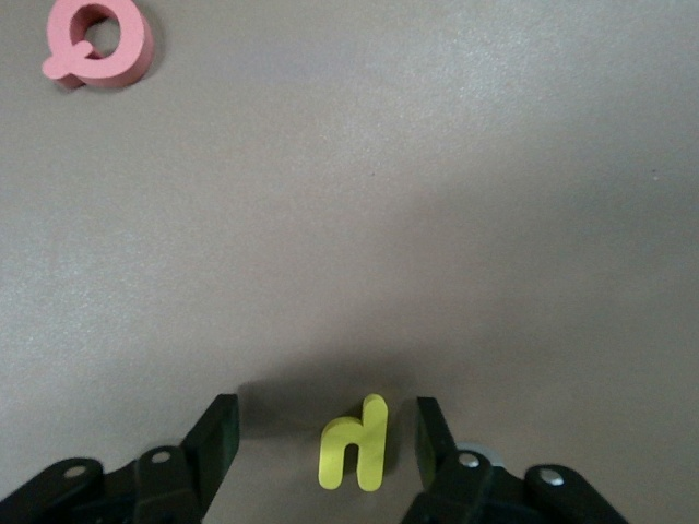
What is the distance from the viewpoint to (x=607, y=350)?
160 mm

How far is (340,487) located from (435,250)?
95mm

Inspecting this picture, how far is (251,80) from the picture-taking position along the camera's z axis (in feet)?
0.500

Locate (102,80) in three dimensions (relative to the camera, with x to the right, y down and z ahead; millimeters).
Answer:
(-87, -64, 145)

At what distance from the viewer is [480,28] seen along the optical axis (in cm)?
15.5

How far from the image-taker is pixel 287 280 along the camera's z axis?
154 mm

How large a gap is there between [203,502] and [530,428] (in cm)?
11.7

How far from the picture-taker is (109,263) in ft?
0.498

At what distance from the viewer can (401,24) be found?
154 mm

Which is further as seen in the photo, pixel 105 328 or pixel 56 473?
pixel 105 328

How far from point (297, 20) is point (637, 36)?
12.7cm

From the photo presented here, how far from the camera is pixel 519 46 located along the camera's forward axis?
156 mm

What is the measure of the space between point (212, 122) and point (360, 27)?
0.210 ft

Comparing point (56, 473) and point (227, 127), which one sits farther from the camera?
point (227, 127)

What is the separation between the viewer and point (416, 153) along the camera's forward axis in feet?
0.509

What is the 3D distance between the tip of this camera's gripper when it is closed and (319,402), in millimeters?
15

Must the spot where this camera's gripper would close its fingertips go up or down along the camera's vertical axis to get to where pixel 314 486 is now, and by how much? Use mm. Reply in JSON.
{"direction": "down", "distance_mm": 20}

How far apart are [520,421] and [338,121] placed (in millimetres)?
131

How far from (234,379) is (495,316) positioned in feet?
0.326

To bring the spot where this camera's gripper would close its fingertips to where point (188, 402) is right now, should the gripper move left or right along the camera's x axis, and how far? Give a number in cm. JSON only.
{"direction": "left", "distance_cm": 5.0}

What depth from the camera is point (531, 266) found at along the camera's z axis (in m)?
0.158

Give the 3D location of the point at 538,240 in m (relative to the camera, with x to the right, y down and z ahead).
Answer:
(0.070, -0.010, 0.158)

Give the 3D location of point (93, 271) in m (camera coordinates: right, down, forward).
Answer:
(-0.094, 0.002, 0.152)

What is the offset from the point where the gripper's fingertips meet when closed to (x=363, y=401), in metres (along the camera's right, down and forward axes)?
(0.014, -0.013, -0.009)

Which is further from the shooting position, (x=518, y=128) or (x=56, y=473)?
(x=518, y=128)
